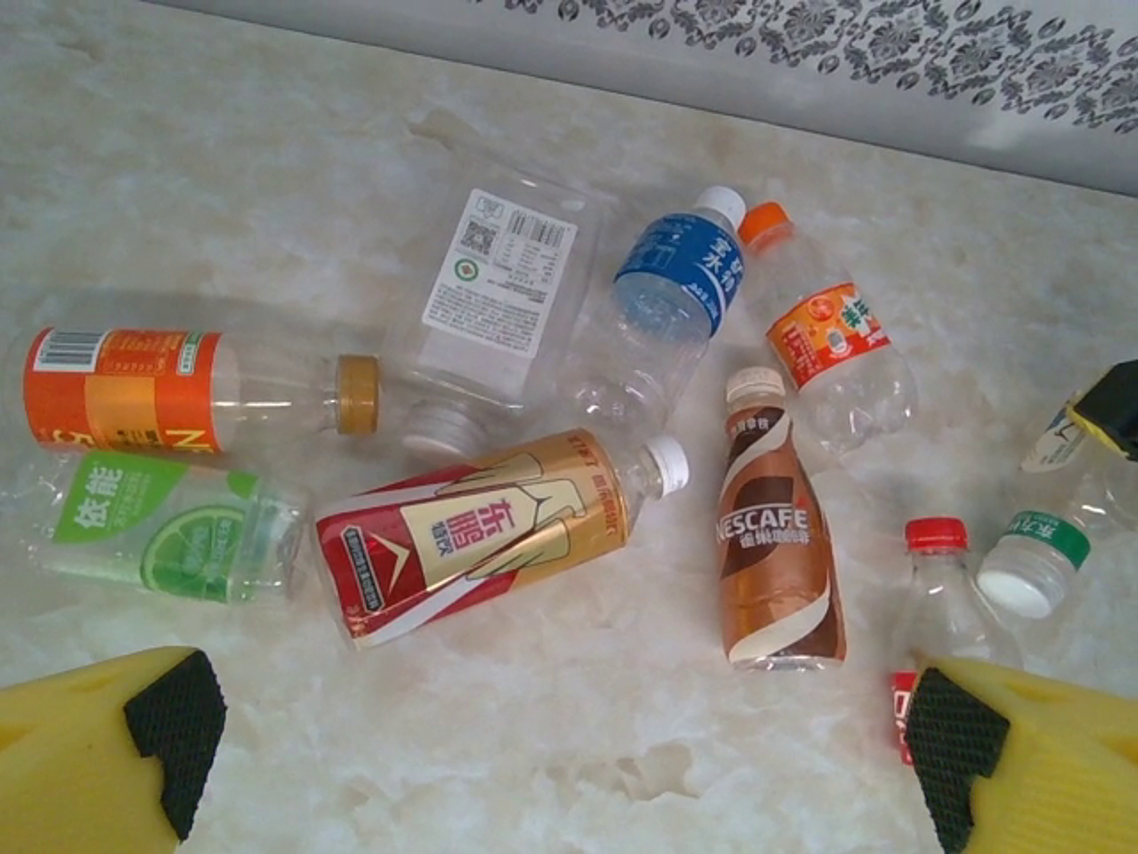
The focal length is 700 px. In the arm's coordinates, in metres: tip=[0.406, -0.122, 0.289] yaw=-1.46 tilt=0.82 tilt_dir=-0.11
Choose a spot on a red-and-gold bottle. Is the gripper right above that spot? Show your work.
Red-and-gold bottle: at (489, 531)
Going straight down, the gripper lands at: (437, 682)
Error right in the picture ≈ 0.016 m
Error up in the picture ≈ 0.063 m
Picture right, in the arm's axes = (cos(yaw), sin(yaw)) = (cos(-1.46), sin(-1.46)) = (0.111, -0.994)
Picture up, in the arm's axes = (-sin(yaw), cos(yaw)) = (0.994, 0.111)
Move = error right × picture right + error up × picture up = 0.016 × (0.111, -0.994) + 0.063 × (0.994, 0.111) = (0.064, -0.009) m
Target = tip + move = (0.406, -0.122) + (0.064, -0.009) = (0.470, -0.131) m
Length of the move = √(0.064² + (-0.009)²) = 0.065 m
Lined up (within 0.02 m)? 0.065 ≥ 0.02, so no
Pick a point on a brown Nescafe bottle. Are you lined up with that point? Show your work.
Brown Nescafe bottle: at (774, 534)
Going straight down, the gripper lands at: (437, 682)
Error right in the picture ≈ 0.157 m
Error up in the picture ≈ 0.069 m
Picture right, in the arm's axes = (cos(yaw), sin(yaw)) = (cos(-1.46), sin(-1.46)) = (0.111, -0.994)
Picture up, in the arm's axes = (-sin(yaw), cos(yaw)) = (0.994, 0.111)
Move = error right × picture right + error up × picture up = 0.157 × (0.111, -0.994) + 0.069 × (0.994, 0.111) = (0.086, -0.148) m
Target = tip + move = (0.406, -0.122) + (0.086, -0.148) = (0.492, -0.270) m
Length of the move = √(0.086² + (-0.148)²) = 0.171 m
Lined up (within 0.02 m)? 0.171 ≥ 0.02, so no
